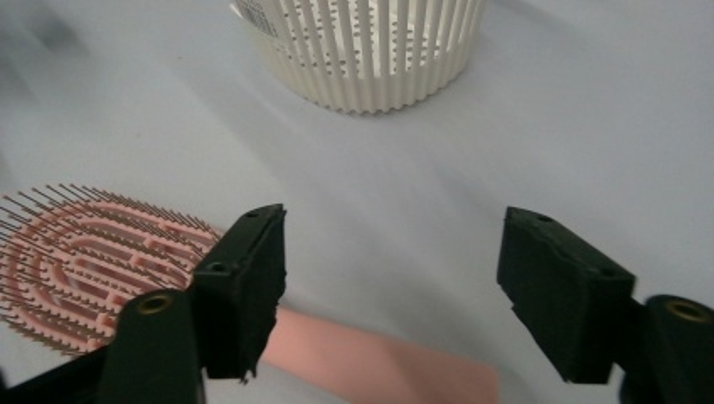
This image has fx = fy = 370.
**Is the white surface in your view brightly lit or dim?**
Dim

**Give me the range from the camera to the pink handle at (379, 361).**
13.1 cm.

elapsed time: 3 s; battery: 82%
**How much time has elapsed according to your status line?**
3 seconds

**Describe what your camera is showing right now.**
A pink hairbrush and a white slatted plastic basket sit on a pale surface, with your two dark gripper fingers in the foreground.

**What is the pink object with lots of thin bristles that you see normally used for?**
It is used for brushing and detangling hair.

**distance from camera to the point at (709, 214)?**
I'd say 16.4 cm.

